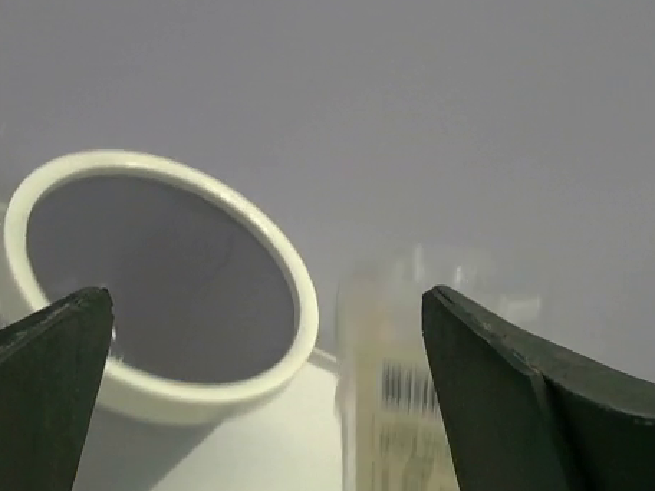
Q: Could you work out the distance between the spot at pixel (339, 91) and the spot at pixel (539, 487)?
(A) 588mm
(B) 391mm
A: A
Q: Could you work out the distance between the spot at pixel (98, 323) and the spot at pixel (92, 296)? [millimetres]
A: 8mm
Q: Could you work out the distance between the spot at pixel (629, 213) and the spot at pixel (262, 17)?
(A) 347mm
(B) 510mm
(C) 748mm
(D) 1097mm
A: B
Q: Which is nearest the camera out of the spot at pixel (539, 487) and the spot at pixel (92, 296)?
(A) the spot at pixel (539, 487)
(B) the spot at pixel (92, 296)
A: A
